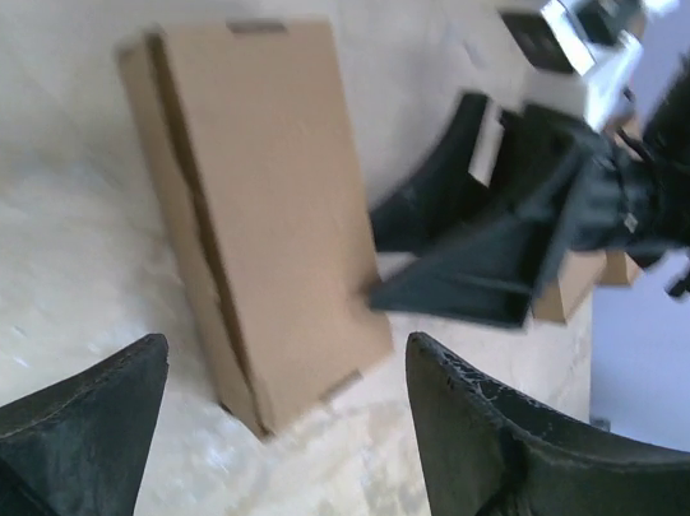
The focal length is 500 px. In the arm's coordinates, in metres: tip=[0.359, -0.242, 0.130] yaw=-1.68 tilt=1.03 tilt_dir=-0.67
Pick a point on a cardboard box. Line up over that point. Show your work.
Cardboard box: at (237, 101)
Where the gripper would land: (131, 311)
Offset right in the picture ≈ 0.022 m
Offset up in the picture ≈ 0.091 m
Picture right, in the arm's axes = (cos(yaw), sin(yaw)) = (cos(-1.68), sin(-1.68)) = (-0.109, -0.994)
Picture up, in the arm's axes = (-sin(yaw), cos(yaw)) = (0.994, -0.109)
Move = offset right × picture right + offset up × picture up = 0.022 × (-0.109, -0.994) + 0.091 × (0.994, -0.109) = (0.088, -0.032) m
Target = tip + move = (0.359, -0.242) + (0.088, -0.032) = (0.447, -0.274) m
Distance to move = √(0.088² + (-0.032)²) = 0.094 m
Lined up before the move (within 0.02 m)? 0.094 ≥ 0.02, so no
